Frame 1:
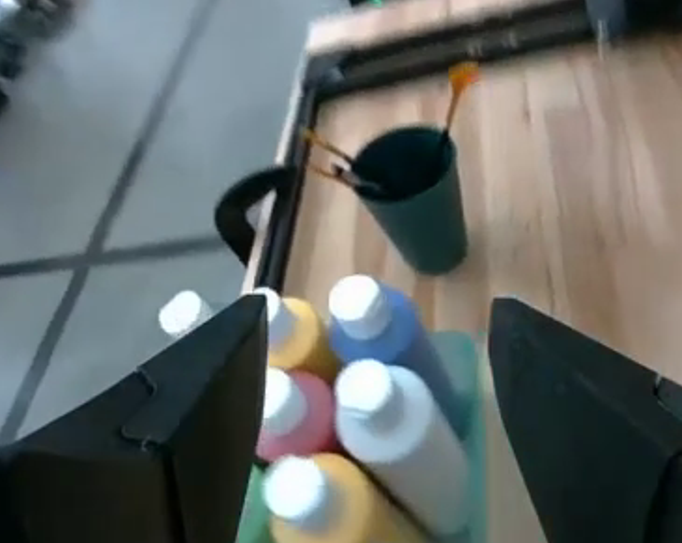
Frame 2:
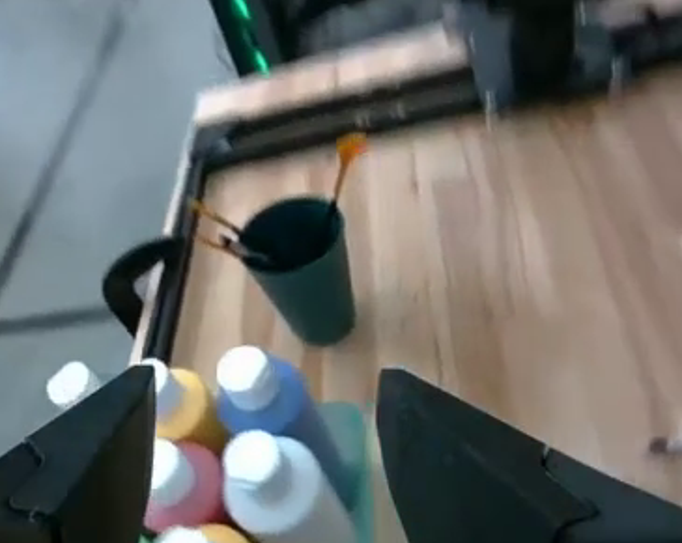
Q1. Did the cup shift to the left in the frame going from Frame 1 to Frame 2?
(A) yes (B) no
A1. (A) yes

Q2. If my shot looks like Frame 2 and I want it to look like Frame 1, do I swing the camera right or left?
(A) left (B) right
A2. (A) left

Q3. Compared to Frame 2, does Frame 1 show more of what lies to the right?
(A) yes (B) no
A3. (B) no

